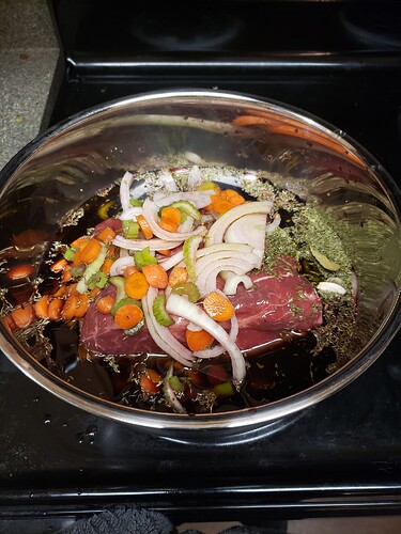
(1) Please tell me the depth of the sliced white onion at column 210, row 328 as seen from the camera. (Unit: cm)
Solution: approx. 59.5 centimeters
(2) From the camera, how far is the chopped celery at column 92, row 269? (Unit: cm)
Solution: approx. 64.0 centimeters
